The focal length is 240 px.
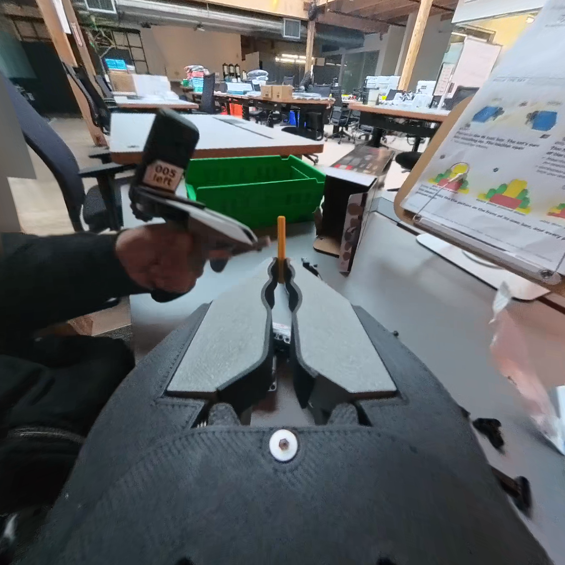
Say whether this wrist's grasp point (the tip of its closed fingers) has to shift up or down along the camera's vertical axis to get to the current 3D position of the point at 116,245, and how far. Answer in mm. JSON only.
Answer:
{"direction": "up", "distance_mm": 28}

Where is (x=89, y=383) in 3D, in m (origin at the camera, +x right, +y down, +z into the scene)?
(-0.193, 0.101, 0.237)

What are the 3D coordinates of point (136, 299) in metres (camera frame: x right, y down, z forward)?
(-0.217, 0.026, 0.352)

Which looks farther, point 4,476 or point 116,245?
point 116,245

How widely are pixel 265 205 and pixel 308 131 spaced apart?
3.52m

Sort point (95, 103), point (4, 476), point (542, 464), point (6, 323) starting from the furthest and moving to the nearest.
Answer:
point (95, 103) > point (6, 323) > point (542, 464) > point (4, 476)

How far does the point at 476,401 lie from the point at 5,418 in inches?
16.82

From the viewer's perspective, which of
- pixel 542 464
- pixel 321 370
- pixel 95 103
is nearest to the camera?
pixel 321 370

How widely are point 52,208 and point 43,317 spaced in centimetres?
275.3

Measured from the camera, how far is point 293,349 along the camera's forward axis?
0.08 metres

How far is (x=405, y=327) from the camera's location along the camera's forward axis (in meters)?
0.33

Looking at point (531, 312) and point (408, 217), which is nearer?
point (531, 312)

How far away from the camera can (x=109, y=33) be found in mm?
4924

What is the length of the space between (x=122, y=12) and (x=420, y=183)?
764.6cm

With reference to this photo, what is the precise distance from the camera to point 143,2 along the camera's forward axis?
476.5 centimetres

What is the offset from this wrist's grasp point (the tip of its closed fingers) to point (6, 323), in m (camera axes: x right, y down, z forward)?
(-0.309, 0.060, 0.112)

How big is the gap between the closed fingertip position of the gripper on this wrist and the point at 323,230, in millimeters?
402

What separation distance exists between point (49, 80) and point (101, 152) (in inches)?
226.62

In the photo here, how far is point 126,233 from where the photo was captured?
0.862 feet

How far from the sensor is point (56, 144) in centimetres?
107.4

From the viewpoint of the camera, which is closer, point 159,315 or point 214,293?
point 159,315

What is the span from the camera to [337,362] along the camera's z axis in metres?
0.07

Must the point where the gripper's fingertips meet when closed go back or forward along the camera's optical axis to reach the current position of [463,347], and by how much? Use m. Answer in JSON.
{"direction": "forward", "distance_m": 0.157}

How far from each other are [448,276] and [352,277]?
0.18 m

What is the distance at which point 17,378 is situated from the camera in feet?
0.73

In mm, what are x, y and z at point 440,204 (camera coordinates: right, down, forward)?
(280, -139, 421)

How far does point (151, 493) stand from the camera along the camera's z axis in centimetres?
4.3
